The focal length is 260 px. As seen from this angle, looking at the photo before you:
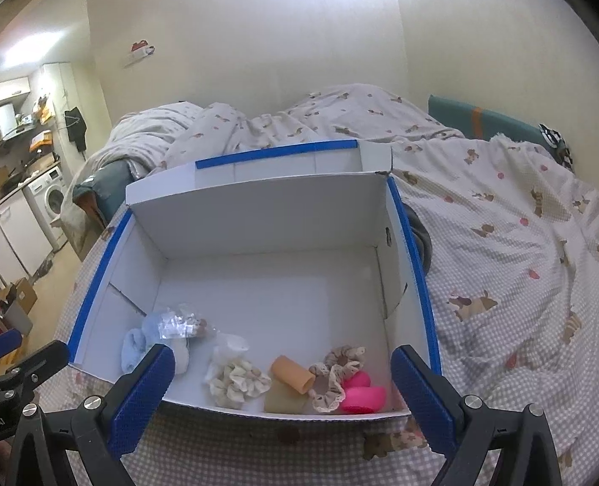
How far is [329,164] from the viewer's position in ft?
1.592

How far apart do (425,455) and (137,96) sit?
204.0 cm

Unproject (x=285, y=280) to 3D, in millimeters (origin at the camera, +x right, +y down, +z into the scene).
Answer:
(-19, 49, 334)

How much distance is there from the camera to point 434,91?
1264mm

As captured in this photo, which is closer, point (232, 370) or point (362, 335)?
point (232, 370)

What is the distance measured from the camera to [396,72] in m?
1.449

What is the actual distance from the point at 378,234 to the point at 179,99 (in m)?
1.660

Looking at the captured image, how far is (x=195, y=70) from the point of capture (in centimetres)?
130.1

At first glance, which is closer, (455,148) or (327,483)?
(327,483)

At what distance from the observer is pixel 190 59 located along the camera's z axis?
1255 millimetres

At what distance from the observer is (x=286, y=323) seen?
29.4 centimetres

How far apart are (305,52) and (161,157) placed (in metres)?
1.248

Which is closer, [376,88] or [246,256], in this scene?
[246,256]

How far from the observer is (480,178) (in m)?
0.579

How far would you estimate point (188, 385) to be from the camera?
0.249 meters

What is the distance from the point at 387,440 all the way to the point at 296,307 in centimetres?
18.6

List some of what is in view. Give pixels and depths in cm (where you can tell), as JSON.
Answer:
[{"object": "cream scrunchie", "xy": [238, 380], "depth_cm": 22.5}, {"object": "beige scrunchie", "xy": [335, 377], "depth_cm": 21.3}, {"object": "orange roll", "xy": [291, 373], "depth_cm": 23.3}, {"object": "clear plastic packet", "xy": [178, 323]}, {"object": "light blue fluffy scrunchie", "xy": [133, 346], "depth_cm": 25.0}, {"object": "rumpled duvet", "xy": [498, 184], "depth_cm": 54.9}]

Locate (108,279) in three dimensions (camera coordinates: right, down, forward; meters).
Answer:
(-0.227, 0.037, 0.248)
